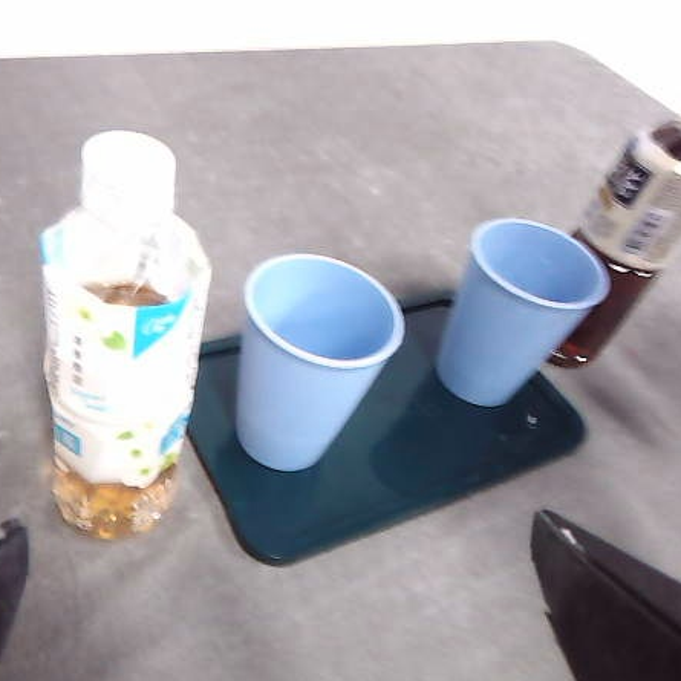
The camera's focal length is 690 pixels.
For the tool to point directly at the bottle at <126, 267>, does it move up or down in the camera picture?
up
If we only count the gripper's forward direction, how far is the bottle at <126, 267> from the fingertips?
0.150 metres
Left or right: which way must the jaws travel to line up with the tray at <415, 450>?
right
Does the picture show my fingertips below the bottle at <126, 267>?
yes
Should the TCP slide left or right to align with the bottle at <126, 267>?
left
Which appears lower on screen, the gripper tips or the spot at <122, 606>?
the spot at <122, 606>
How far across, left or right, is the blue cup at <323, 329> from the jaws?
right: 0.023 metres
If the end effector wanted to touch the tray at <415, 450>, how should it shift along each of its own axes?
right: 0.084 metres, then down: 0.134 metres, then forward: 0.292 metres
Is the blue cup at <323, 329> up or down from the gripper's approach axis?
down
